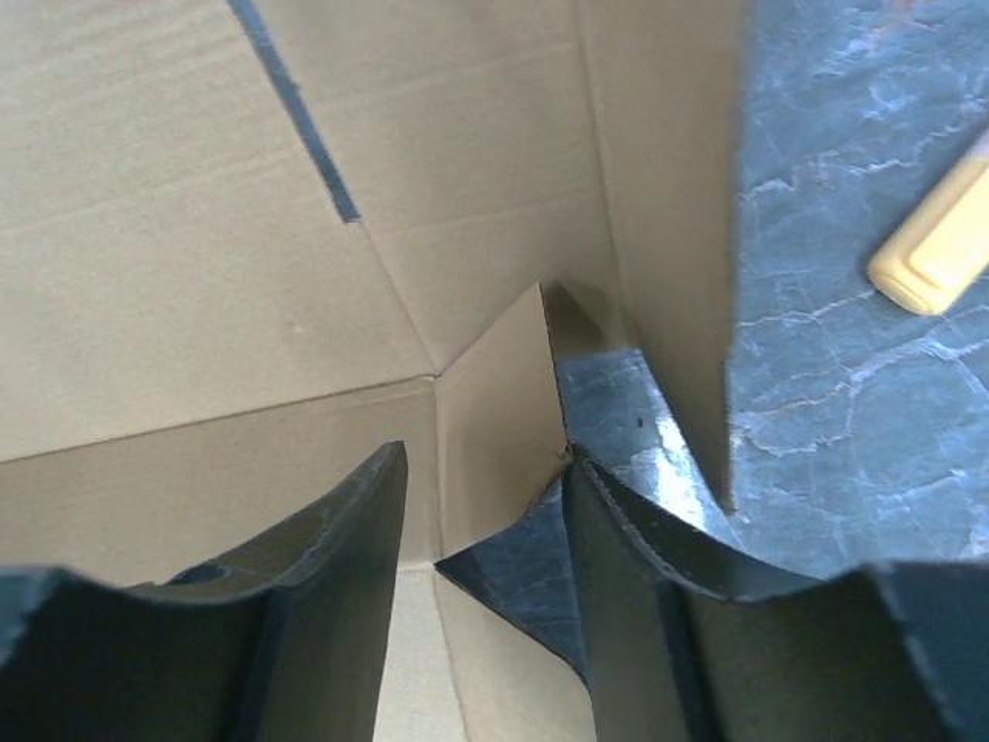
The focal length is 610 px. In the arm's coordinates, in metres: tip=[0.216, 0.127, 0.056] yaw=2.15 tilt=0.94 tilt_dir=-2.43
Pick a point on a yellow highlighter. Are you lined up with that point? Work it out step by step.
Yellow highlighter: at (935, 255)
Spot straight below the gripper: (510, 447)
Gap right in the picture ≈ 0.119 m
Gap up in the picture ≈ 0.052 m
Picture right, in the arm's axes = (cos(yaw), sin(yaw)) = (cos(2.15), sin(2.15)) = (-0.547, 0.837)
Picture up, in the arm's axes = (-sin(yaw), cos(yaw)) = (-0.837, -0.547)
Move = gap right × picture right + gap up × picture up = 0.119 × (-0.547, 0.837) + 0.052 × (-0.837, -0.547) = (-0.109, 0.071) m
Goal = tip + move = (0.216, 0.127) + (-0.109, 0.071) = (0.107, 0.198) m
Distance to move = √((-0.109)² + 0.071²) = 0.130 m
Lined up (within 0.02 m)? 0.130 ≥ 0.02, so no
